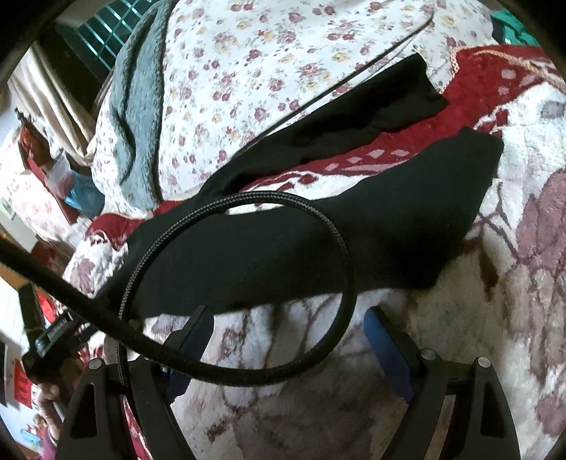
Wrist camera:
Q: What's the length of the vector from pixel (453, 273) to the blanket seen at (460, 336)? Roughly is fine.
A: Estimated: 4 cm.
Q: Measure pixel (156, 97) to pixel (100, 282), straight line. Roughly is fine.
A: roughly 59 cm
Q: How far away does the blanket seen at (460, 336) sit from the point where this was shot? Roughly is fine.
A: Close to 8 cm.
